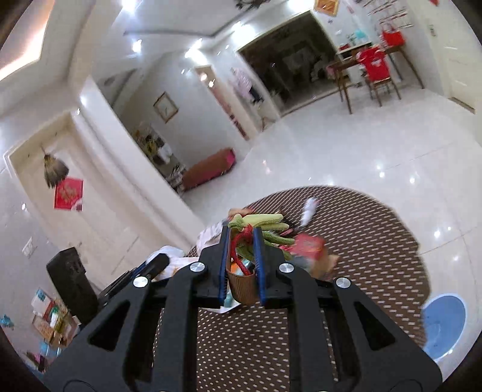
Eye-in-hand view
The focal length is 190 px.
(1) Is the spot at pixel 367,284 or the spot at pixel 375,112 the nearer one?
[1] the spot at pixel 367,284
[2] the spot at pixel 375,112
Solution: 1
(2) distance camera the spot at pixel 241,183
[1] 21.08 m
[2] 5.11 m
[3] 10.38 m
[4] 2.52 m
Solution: 4
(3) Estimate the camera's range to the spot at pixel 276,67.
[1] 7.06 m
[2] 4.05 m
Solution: 2
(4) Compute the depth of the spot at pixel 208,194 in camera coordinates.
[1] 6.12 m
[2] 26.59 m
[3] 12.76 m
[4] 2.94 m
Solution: 4
